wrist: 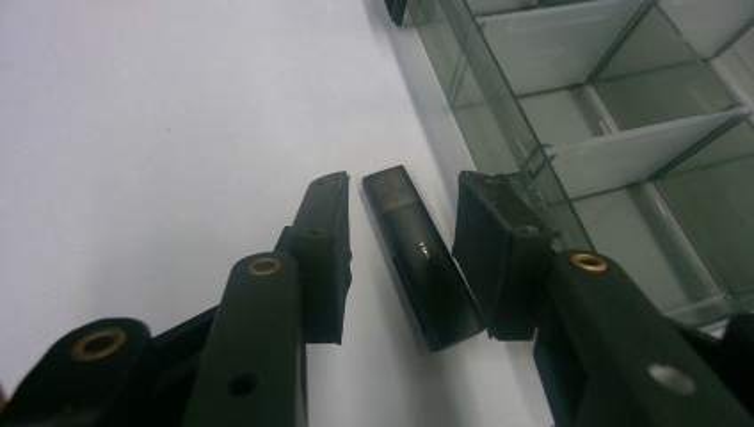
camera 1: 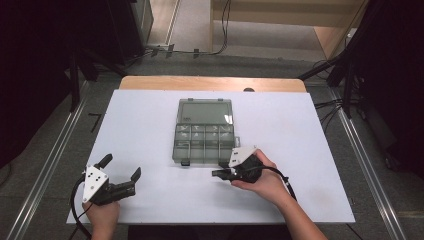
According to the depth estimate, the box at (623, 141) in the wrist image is 10.5 cm from the camera.
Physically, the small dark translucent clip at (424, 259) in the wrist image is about 6.0 cm in length.
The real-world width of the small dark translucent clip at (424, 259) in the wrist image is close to 1.8 cm.
